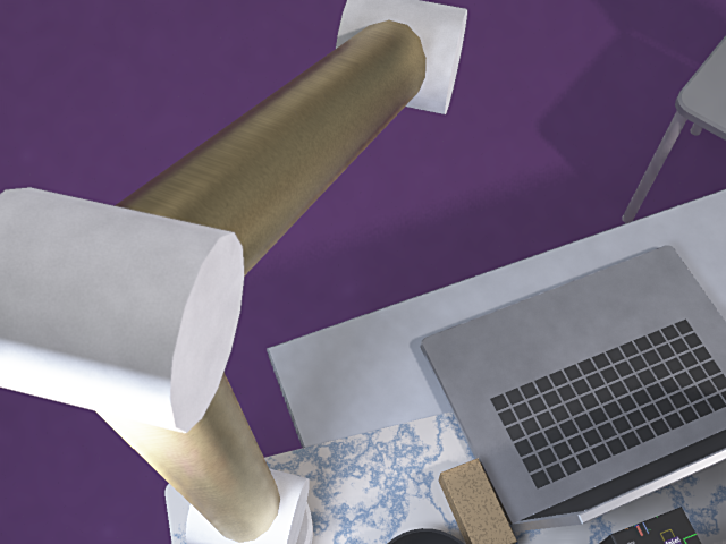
Distance of the laptop located at [590, 390] from the lens? Give it in inches. -> 37.5 in
Which lies at a shorter distance from the camera: the point at [226, 332] or the point at [117, 48]? -> The point at [226, 332]
How far are the laptop located at [590, 390] and the point at [269, 487] from each other? Give it in inches. -> 17.1 in
In this picture, how far from the camera is the point at [565, 230]? Give it in inches. -> 85.9 in
